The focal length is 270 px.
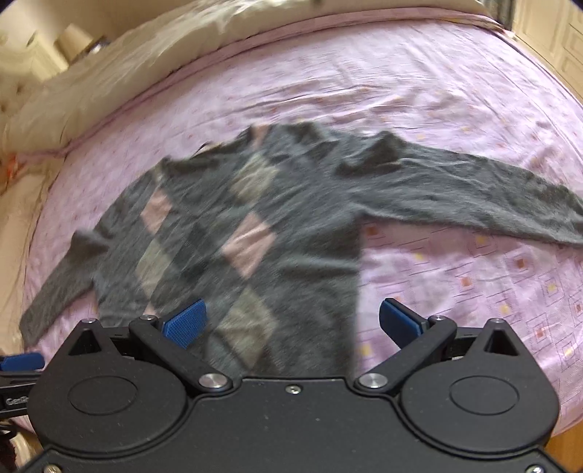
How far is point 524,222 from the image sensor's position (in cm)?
24.9

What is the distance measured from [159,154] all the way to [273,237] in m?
0.325

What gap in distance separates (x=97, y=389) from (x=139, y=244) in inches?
15.12

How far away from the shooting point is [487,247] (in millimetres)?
258

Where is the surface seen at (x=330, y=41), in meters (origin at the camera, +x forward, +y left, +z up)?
(0.514, -0.081, 0.467)

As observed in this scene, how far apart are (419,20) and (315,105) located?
0.496 metres

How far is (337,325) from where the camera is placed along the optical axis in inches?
10.29

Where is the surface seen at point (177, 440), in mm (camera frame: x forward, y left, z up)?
(38, 22, -38)

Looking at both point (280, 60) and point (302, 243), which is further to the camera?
point (280, 60)

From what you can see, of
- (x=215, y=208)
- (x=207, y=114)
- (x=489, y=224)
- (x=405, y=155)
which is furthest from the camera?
(x=207, y=114)

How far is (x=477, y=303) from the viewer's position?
0.779 ft

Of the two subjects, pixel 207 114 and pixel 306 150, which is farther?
pixel 207 114

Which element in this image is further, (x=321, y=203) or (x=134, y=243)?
(x=134, y=243)

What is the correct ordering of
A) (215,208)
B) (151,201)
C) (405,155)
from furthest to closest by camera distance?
(151,201) → (215,208) → (405,155)

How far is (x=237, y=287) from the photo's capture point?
1.008ft

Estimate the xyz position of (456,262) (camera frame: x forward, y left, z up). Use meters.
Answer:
(0.263, -0.176, -0.025)

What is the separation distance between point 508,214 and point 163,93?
802mm

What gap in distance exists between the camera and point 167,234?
1.201 feet

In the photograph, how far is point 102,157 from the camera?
54.9cm

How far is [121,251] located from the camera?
37.8 centimetres

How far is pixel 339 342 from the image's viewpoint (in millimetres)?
255

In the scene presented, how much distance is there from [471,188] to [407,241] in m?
0.117

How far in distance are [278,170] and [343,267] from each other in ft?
0.539
